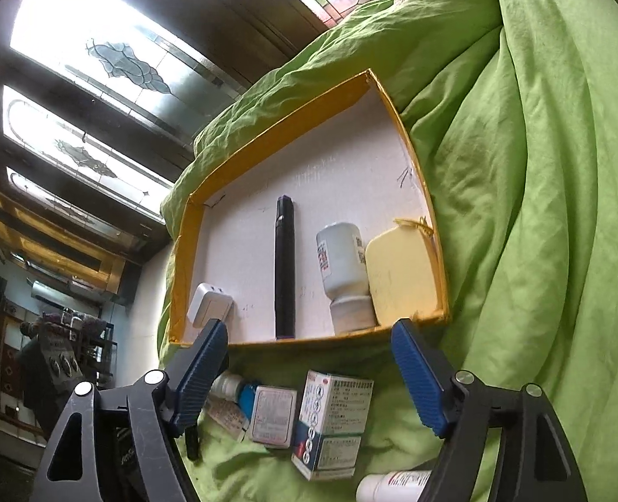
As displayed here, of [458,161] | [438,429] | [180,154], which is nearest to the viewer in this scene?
[438,429]

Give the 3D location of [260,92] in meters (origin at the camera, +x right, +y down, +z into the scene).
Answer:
(-0.098, -0.322, 0.470)

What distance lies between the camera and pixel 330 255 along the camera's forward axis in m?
0.183

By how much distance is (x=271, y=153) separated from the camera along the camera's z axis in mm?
312

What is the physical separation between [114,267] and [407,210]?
2.980 meters

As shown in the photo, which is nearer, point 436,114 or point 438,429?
point 438,429

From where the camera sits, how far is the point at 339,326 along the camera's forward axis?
168 millimetres

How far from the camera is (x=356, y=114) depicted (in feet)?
0.808

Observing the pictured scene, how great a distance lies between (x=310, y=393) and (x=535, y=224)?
0.173 m

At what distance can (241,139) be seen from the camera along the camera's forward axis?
0.344 m

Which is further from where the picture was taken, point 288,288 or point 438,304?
point 288,288

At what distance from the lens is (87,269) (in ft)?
7.050

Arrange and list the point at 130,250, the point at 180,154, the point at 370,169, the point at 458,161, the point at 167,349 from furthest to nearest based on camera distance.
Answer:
the point at 130,250 → the point at 180,154 → the point at 167,349 → the point at 370,169 → the point at 458,161

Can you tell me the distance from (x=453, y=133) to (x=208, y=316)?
29.4 centimetres

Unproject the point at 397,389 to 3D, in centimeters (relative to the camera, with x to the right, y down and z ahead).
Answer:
(5.8, 9.0, 15.1)

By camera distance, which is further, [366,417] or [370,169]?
[370,169]

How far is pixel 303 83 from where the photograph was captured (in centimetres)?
27.2

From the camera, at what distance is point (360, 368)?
176 mm

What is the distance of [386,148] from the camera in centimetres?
21.6

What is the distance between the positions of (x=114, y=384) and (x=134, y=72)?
2.936m

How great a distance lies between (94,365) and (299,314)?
3419 millimetres

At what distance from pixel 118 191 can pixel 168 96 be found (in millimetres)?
901

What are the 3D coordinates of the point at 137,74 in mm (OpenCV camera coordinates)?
(-738, -767, 786)
